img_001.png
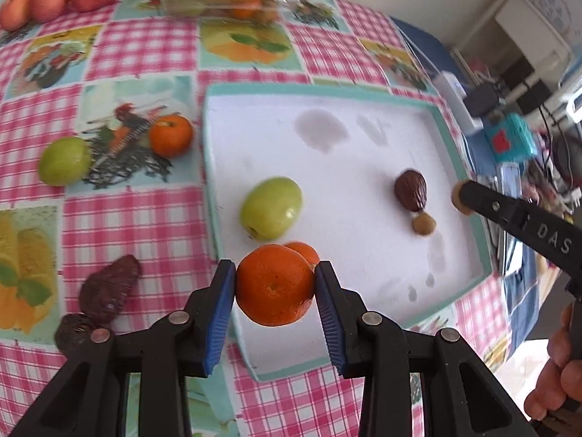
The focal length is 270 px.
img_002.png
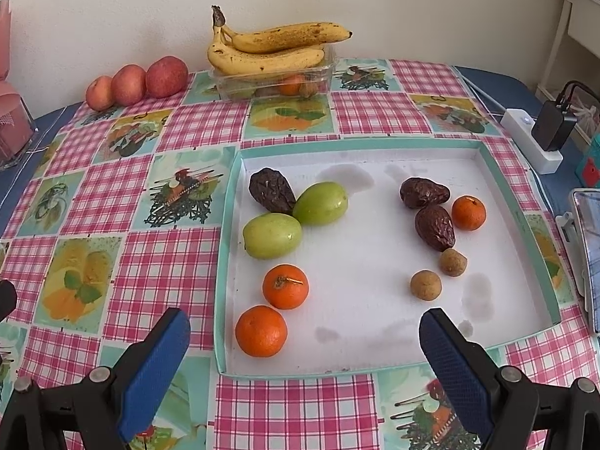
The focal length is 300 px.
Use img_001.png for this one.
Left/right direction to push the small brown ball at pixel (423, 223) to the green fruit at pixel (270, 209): left.
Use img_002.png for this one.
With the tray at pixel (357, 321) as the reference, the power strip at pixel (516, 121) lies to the right in the picture.
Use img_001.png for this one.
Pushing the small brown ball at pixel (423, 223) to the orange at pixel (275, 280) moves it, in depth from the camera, closer
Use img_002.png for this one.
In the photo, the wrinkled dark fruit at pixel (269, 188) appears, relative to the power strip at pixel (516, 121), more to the left.
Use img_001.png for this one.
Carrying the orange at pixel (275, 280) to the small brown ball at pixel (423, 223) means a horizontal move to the right in the frame.
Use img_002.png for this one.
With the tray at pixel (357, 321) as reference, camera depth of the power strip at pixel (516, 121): farther.
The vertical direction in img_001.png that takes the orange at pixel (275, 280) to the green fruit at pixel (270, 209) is up.
